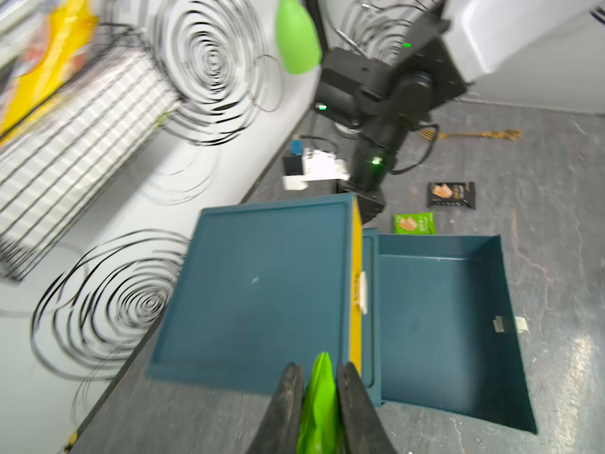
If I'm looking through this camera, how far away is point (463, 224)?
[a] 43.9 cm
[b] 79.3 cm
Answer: [a] 43.9 cm
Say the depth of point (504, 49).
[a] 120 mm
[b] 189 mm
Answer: [b] 189 mm
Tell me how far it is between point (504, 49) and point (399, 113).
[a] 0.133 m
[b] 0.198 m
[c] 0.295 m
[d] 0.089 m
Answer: [d] 0.089 m
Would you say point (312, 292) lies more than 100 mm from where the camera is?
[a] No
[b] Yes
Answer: [b] Yes
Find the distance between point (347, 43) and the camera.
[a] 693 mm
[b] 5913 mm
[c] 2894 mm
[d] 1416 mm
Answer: [a] 693 mm
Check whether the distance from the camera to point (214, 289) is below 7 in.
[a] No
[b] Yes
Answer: [a] No
